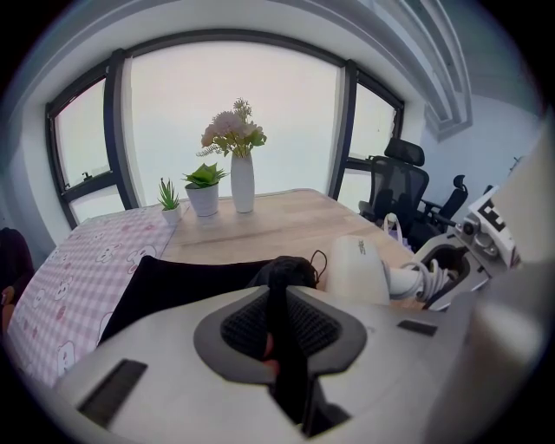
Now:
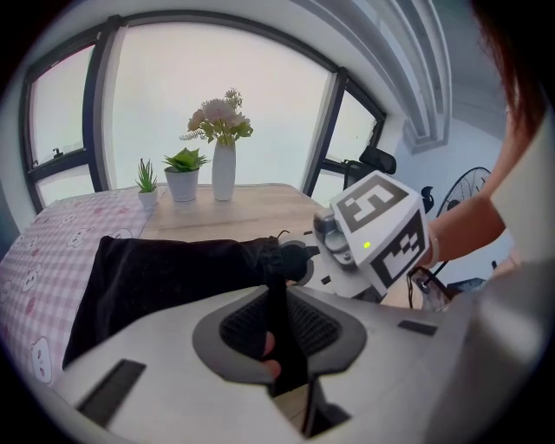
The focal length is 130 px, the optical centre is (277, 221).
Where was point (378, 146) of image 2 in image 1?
[402, 137]
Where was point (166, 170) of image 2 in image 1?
[186, 187]
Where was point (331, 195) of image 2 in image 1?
[360, 195]
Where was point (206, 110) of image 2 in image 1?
[216, 124]
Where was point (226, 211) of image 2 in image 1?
[248, 222]
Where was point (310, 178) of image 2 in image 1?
[335, 179]
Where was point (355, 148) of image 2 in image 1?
[379, 142]
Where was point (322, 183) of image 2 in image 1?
[347, 183]
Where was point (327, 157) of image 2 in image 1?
[350, 155]
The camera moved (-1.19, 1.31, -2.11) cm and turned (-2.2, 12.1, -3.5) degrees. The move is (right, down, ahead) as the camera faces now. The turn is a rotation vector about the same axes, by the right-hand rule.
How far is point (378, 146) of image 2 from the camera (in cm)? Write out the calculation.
Match in image 1: (402, 137)
Lens distortion: too large to triangulate
Depth by eye ≈ 132.0 cm
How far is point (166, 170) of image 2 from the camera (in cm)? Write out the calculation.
Match in image 1: (186, 187)
Lens distortion: too large to triangulate
Depth by eye ≈ 29.4 cm
